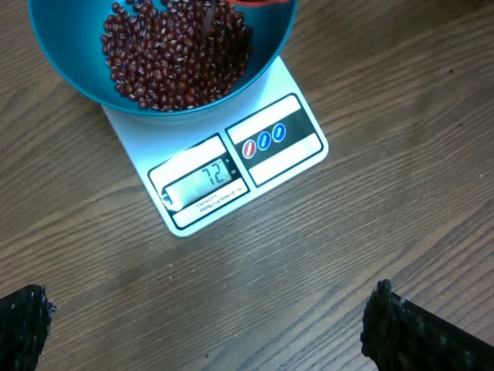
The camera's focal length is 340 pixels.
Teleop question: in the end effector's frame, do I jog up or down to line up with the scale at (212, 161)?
down

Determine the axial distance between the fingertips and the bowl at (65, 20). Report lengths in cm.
18.7 centimetres

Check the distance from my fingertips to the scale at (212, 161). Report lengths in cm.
18.9 centimetres

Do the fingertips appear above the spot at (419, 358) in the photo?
yes

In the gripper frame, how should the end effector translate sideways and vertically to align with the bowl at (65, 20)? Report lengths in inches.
4.0 inches to the left, 2.9 inches up

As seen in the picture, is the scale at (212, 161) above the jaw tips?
yes

